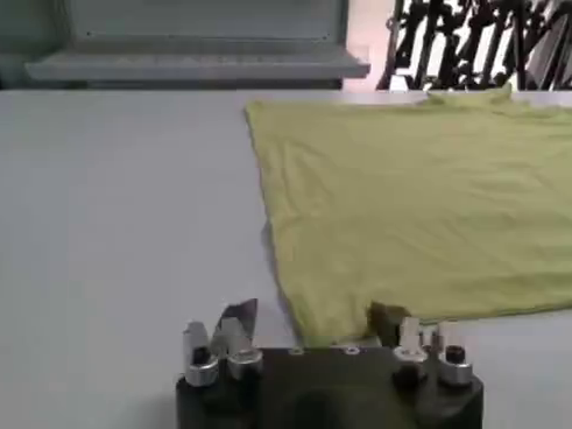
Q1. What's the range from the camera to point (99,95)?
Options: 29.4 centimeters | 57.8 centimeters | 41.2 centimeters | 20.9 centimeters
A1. 57.8 centimeters

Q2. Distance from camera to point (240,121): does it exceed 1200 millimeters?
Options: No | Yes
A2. No

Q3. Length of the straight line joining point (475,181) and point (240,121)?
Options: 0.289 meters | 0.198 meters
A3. 0.289 meters

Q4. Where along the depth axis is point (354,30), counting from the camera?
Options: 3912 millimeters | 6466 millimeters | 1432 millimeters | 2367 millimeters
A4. 1432 millimeters

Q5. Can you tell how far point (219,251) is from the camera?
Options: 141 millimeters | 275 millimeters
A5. 275 millimeters

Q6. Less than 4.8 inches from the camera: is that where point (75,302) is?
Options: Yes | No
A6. No

